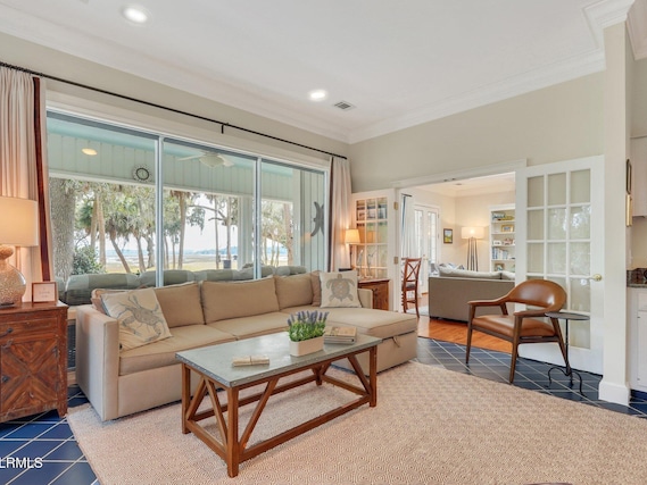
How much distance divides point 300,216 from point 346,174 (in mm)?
956

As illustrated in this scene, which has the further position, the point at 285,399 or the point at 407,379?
the point at 407,379

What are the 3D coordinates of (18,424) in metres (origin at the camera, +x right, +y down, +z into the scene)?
(-1.94, 1.16, 2.19)

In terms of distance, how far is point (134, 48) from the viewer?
3.10 meters

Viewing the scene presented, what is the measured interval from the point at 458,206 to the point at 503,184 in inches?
53.4

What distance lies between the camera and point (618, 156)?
259cm

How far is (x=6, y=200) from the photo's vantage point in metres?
2.21

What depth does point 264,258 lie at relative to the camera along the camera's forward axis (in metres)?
4.56

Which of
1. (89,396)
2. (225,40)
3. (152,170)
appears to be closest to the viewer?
(89,396)

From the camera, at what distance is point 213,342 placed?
2.69 meters

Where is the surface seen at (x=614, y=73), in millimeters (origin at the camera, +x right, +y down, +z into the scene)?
(2106, -1227, 2596)

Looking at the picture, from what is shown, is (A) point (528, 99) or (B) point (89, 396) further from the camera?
(A) point (528, 99)

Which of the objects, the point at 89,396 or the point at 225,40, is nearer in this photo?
the point at 89,396

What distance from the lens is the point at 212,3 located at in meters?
2.53

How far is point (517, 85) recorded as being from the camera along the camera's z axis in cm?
374

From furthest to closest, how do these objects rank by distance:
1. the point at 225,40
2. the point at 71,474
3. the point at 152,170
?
the point at 152,170 → the point at 225,40 → the point at 71,474

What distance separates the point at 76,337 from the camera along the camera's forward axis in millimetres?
2692

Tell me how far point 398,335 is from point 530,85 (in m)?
2.89

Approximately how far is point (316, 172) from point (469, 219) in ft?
19.0

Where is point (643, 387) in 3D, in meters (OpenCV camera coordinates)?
(2.38, 1.09, 2.68)

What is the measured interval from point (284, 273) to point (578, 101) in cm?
371

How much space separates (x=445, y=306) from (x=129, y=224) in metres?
4.47

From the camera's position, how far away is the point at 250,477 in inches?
67.9
